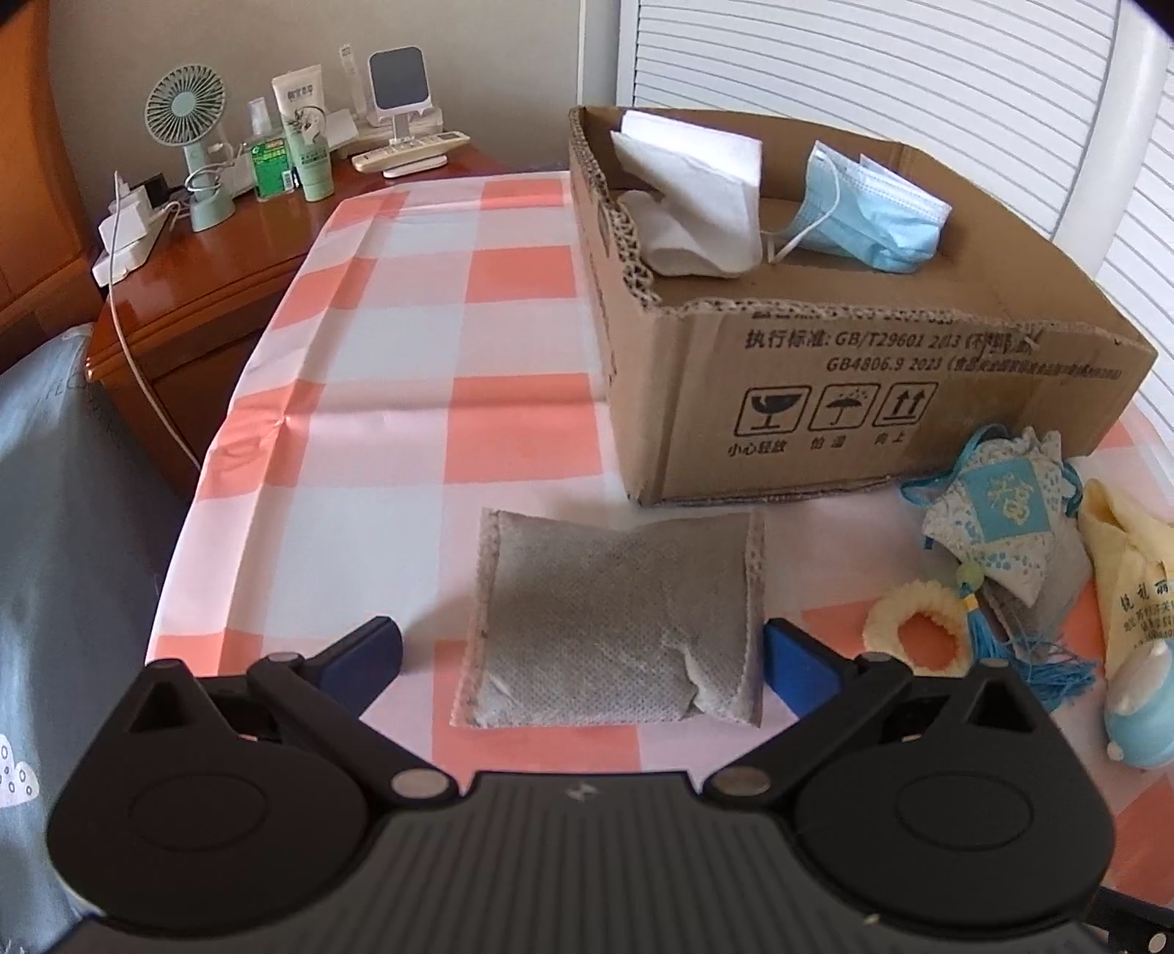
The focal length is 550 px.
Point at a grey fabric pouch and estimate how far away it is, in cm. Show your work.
Position in the image: (613, 621)
Edge pixels: (471, 619), (764, 618)
Size in the image = sqrt((764 - 471)^2 + (619 - 618)^2) = 293 px
True size: about 7.7 cm
Distance from the camera = focal length * true size / size in the image = 550 * 7.7 / 293 = 14.5 cm
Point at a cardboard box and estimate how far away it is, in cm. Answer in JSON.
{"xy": [866, 412], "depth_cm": 15.1}
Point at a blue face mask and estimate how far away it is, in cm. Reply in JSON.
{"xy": [874, 210], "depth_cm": 24.4}
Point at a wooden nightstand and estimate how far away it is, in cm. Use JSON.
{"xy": [199, 294], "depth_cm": 38.4}
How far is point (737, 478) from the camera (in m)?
0.171
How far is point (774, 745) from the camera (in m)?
0.067
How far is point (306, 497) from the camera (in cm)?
17.9
